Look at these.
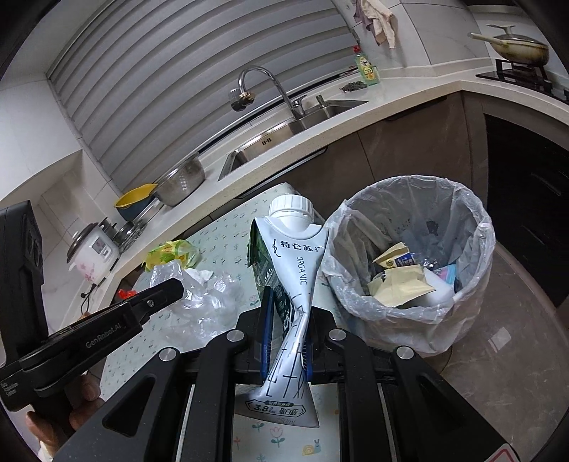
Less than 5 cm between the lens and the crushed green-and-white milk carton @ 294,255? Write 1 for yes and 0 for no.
0
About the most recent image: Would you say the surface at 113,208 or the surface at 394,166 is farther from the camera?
surface at 113,208
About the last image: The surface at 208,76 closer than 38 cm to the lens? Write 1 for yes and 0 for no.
0
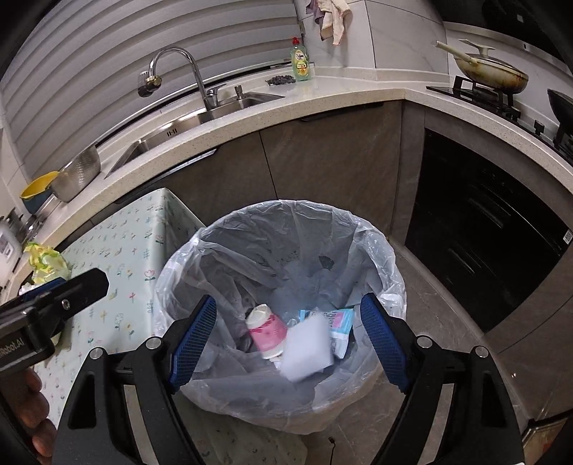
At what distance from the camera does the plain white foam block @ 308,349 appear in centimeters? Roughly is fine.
30
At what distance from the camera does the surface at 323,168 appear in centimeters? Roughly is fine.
63
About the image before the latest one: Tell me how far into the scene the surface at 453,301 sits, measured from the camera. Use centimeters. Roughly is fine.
17
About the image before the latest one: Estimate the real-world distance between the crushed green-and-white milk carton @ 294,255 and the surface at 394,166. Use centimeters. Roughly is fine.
68
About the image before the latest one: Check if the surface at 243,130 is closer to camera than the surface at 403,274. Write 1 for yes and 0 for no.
0
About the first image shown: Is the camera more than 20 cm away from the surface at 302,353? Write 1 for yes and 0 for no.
0
